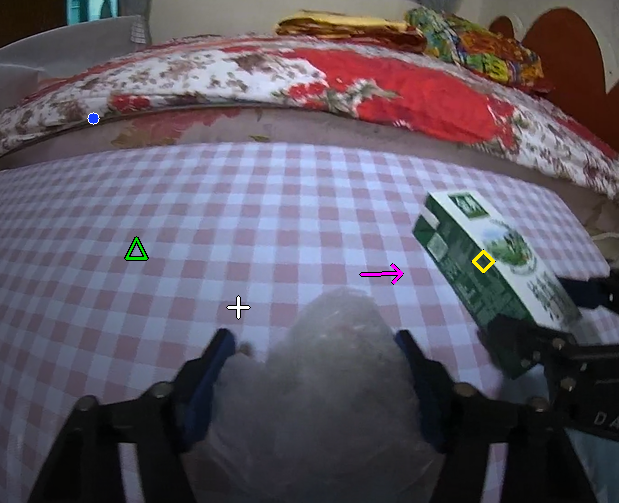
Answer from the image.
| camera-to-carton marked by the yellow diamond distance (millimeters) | 142 |
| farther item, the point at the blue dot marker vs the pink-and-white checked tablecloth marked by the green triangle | point at the blue dot marker |
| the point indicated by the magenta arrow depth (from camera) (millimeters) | 173 |
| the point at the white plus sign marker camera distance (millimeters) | 149 |
